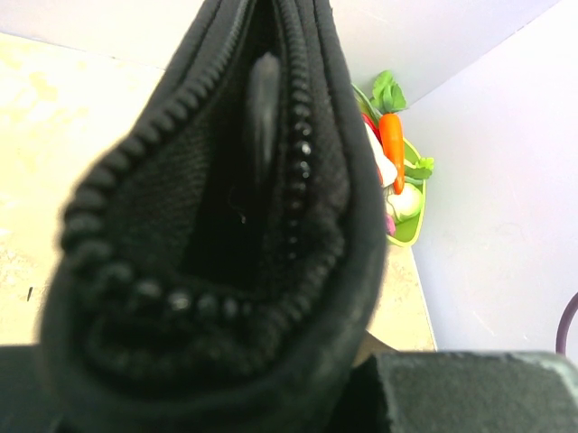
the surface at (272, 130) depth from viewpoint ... 8.1 cm
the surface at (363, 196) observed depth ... 6.9 cm
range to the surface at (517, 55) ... 69.9 cm
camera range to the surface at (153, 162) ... 6.6 cm
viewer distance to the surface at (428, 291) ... 85.2 cm
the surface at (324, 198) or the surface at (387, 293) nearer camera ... The surface at (324, 198)
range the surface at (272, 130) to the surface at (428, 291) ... 86.1 cm
